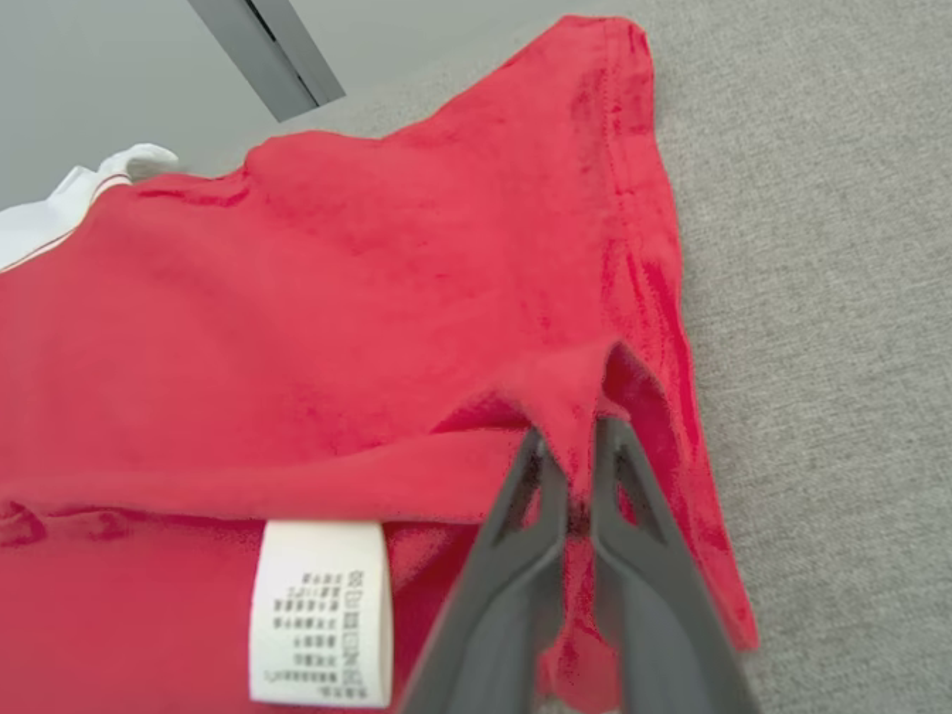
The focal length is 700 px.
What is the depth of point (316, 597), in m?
0.121
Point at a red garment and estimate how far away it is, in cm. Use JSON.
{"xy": [286, 346], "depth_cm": 21.9}
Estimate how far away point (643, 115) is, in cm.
24.2
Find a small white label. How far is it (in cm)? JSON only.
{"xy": [323, 565], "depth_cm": 12.6}
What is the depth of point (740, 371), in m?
0.176
